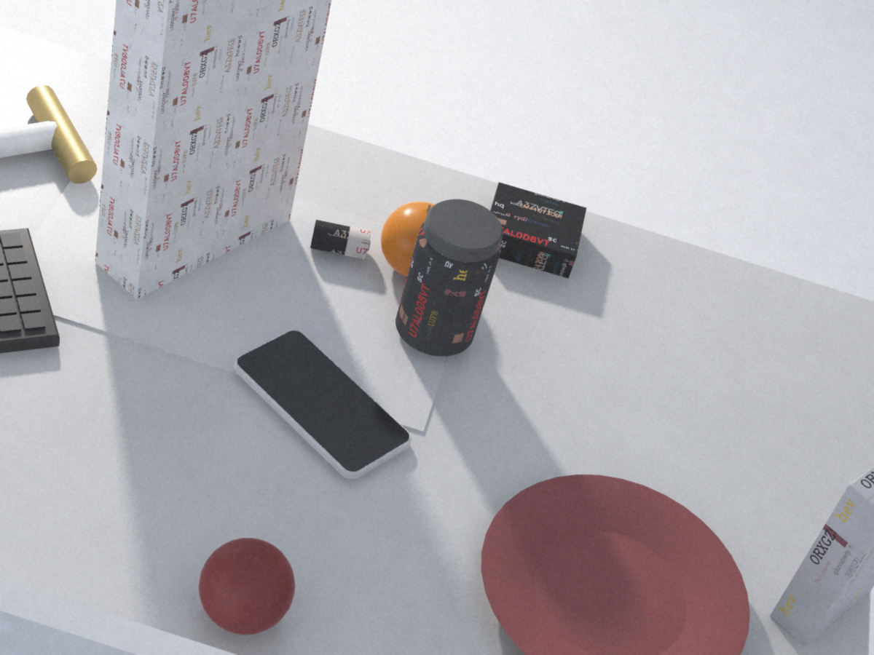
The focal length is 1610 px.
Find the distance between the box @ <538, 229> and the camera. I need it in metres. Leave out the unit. 1.46
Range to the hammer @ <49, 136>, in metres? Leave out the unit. 1.43
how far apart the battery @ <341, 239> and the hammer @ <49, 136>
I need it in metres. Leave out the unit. 0.28
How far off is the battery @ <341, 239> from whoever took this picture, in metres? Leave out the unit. 1.41
